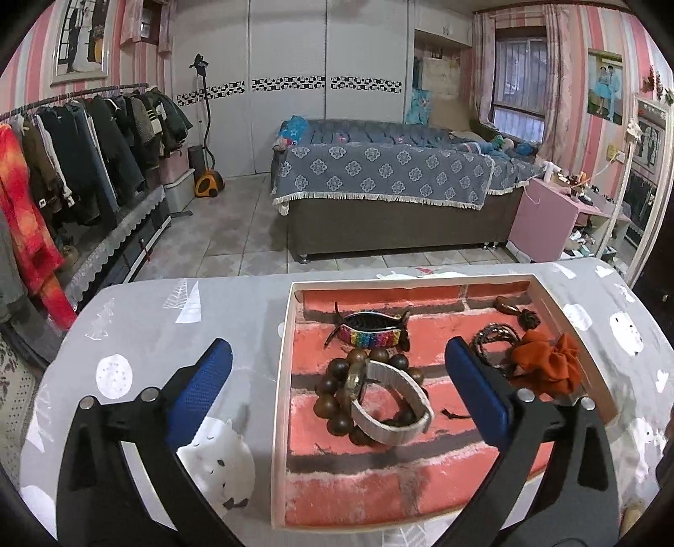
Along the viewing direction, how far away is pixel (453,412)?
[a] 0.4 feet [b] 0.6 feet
b

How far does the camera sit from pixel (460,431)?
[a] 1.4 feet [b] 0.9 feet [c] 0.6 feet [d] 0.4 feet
c

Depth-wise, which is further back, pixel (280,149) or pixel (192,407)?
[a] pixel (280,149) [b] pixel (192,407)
a

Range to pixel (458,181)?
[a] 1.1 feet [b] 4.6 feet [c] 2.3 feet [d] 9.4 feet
b

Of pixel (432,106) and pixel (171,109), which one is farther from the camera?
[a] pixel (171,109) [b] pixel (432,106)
b

